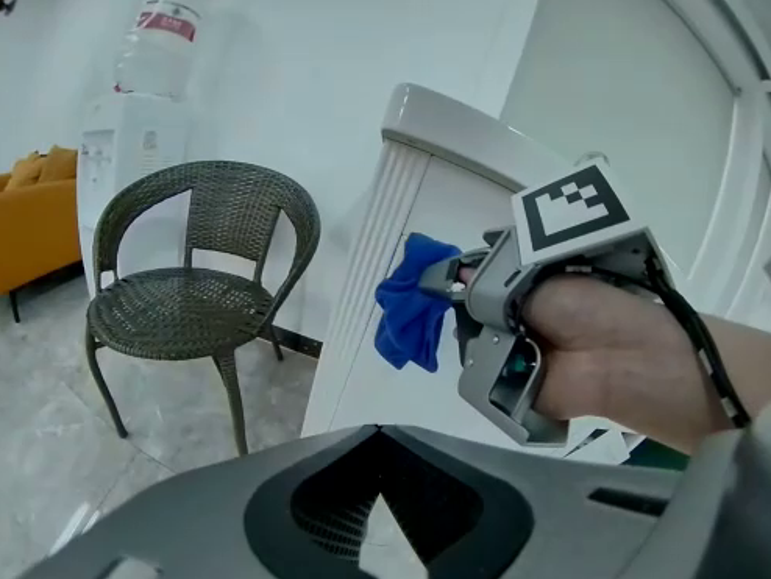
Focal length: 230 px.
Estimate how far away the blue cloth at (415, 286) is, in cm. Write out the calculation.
True size ≈ 15.4 cm
Opposite edges: (398, 369), (426, 236)
Apparent size = √((426 - 398)² + (369 - 236)²) = 136 px
Depth = focal length · true size / apparent size = 230 · 15.4 / 136 = 26.0 cm
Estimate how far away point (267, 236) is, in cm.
62.1
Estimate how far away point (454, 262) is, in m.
0.185
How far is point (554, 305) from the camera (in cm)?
10.6
